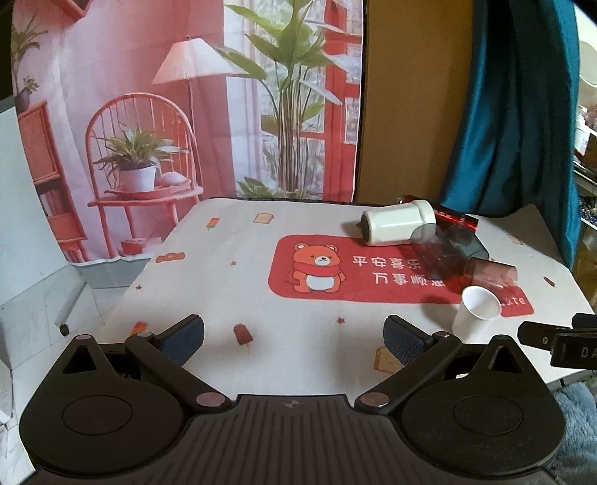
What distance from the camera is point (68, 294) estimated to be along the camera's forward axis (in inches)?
40.25

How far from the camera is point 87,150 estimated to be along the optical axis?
2.230 ft

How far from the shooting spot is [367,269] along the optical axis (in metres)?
0.475

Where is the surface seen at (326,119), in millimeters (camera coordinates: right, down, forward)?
(97, -378, 738)

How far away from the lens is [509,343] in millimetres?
73

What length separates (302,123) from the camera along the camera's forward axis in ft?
2.426

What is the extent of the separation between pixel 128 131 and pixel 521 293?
1074 millimetres

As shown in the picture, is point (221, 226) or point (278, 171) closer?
point (221, 226)

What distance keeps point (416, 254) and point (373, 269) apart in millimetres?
95

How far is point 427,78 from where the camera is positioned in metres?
0.537

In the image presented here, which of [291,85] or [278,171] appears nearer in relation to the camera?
[291,85]

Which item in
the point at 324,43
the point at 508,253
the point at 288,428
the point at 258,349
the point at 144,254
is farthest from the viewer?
the point at 144,254

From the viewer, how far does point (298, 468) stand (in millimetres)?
40

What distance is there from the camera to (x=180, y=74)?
1.985ft

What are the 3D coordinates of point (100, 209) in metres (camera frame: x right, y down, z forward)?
(-0.682, -0.148, 0.811)

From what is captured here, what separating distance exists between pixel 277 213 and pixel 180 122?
0.411 m

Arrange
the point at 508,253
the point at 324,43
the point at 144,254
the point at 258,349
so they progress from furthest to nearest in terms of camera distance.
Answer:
the point at 144,254 → the point at 324,43 → the point at 508,253 → the point at 258,349

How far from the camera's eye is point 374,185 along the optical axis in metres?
0.825

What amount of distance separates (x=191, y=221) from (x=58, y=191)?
655mm

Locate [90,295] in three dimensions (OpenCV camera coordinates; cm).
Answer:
(-94.8, 21.0, 104.5)

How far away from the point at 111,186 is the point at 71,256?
41.8 centimetres

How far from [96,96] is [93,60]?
120mm

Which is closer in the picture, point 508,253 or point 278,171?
point 508,253
